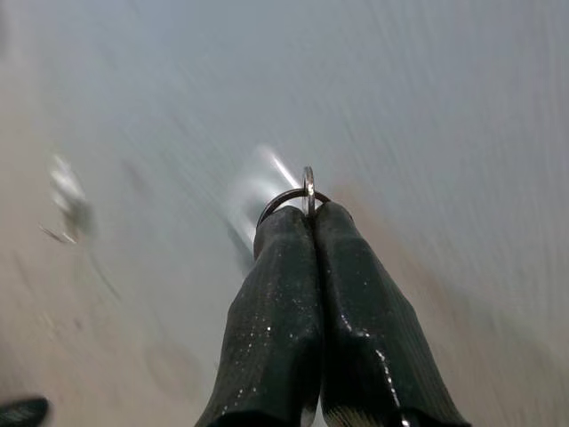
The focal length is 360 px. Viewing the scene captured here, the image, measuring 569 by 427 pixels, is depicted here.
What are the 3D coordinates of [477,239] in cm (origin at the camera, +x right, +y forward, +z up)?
(5.7, 10.4, -0.9)

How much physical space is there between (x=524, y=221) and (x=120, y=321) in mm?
302

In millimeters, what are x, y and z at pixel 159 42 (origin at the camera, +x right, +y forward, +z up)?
(-59, 169, 80)

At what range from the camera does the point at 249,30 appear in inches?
5.30

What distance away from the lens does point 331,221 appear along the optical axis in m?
0.103

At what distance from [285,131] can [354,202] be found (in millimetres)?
38

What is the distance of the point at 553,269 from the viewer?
9.4 cm

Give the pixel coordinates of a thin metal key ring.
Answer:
[307, 184]

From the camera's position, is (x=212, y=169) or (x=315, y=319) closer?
(x=315, y=319)

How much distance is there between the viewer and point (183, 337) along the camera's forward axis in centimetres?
23.6

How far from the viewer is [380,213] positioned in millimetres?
121

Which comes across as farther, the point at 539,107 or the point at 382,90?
the point at 382,90

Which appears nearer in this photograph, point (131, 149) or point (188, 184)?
point (188, 184)

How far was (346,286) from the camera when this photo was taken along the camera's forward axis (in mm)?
64

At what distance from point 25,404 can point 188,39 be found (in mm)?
198

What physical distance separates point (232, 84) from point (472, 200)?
10.1 cm

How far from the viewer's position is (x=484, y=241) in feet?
0.338

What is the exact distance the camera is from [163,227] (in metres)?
0.215
